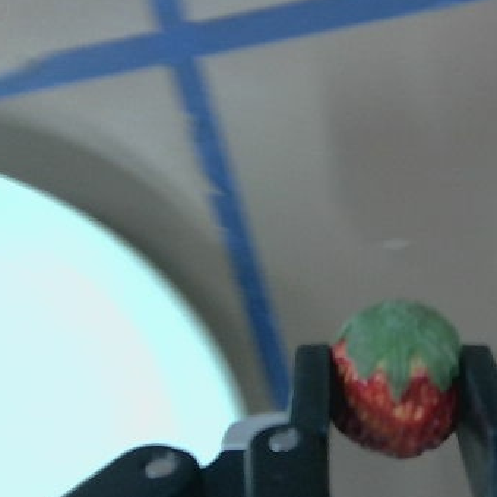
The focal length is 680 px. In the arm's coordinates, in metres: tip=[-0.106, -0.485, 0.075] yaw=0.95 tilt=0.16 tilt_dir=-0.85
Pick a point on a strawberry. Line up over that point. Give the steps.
Strawberry: at (395, 351)
Spot straight below the gripper: (395, 389)
Gap right in the image ~ -0.001 m
Gap up in the image ~ 0.015 m
Image right, in the arm's axes = (cos(yaw), sin(yaw)) = (cos(0.95), sin(0.95)) = (0.582, 0.813)
Image up, in the arm's axes = (-sin(yaw), cos(yaw)) = (-0.813, 0.582)
Move = gap right * image right + gap up * image up = -0.001 * (0.582, 0.813) + 0.015 * (-0.813, 0.582) = (-0.013, 0.008) m
Goal = tip + move = (-0.106, -0.485) + (-0.013, 0.008) = (-0.119, -0.477) m
Length of the move = sqrt((-0.013)**2 + 0.008**2) = 0.015 m
Lined up to begin with (within 0.02 m)? 0.015 < 0.02, so yes
